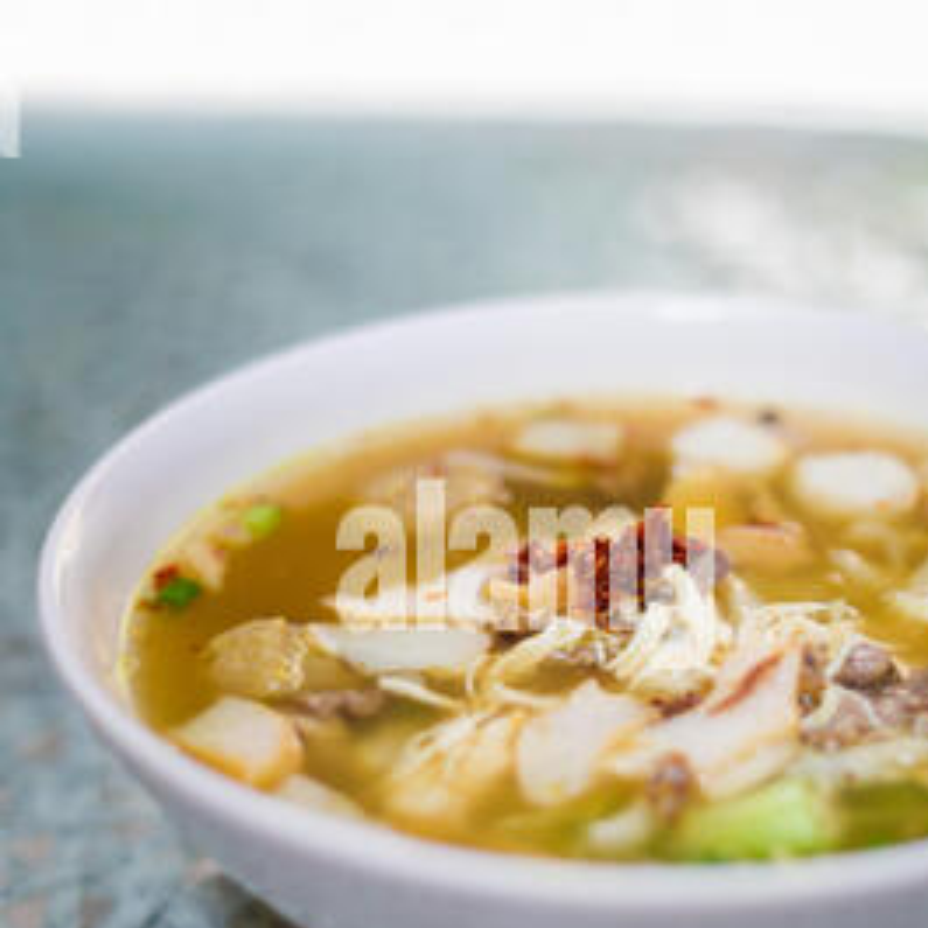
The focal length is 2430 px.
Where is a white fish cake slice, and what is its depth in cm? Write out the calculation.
Location: (243, 740)
Opposite edges: (180, 726), (299, 758)
Apparent size = sqrt((299 - 180)^2 + (758 - 726)^2) = 123 px
True size: about 2.0 cm
Distance from the camera = focal length * true size / apparent size = 2430 * 2.0 / 123 = 39.5 cm
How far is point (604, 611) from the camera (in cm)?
43.5
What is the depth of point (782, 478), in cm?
49.8
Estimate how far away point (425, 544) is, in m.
0.477
